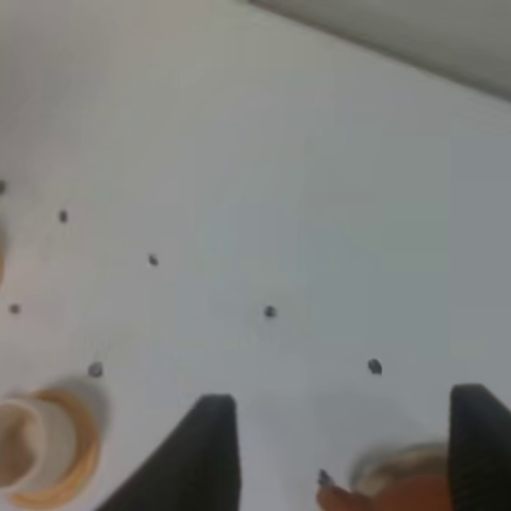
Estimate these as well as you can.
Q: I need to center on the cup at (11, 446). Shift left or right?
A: left
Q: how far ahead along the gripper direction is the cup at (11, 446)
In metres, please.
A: 0.242
